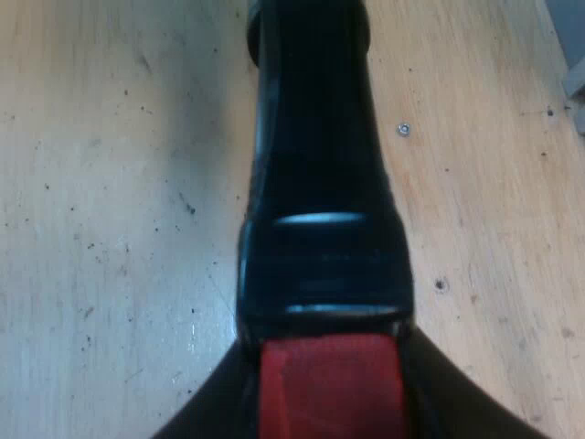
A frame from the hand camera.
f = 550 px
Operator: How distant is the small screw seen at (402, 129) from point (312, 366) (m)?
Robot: I get 0.183 meters.
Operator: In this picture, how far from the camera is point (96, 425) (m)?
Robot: The camera is 0.207 meters from point (96, 425).
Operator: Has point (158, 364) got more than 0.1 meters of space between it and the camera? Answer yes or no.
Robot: yes
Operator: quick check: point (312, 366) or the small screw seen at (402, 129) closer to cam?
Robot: Point (312, 366) is nearer the lens.
